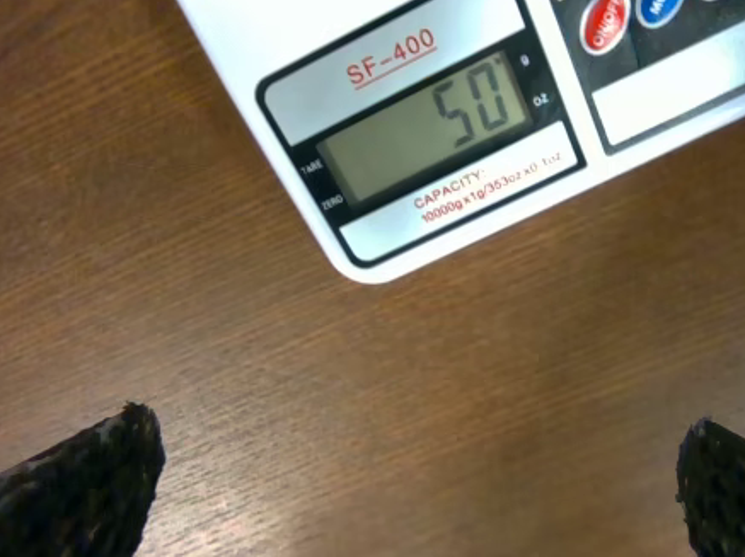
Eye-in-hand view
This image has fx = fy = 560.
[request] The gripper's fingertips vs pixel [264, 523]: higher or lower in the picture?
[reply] higher
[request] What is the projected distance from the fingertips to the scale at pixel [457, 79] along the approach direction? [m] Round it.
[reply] 0.07 m
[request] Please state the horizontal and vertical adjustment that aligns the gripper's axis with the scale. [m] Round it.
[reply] 0.01 m right, 0.05 m up
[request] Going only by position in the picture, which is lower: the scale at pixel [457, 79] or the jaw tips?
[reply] the jaw tips
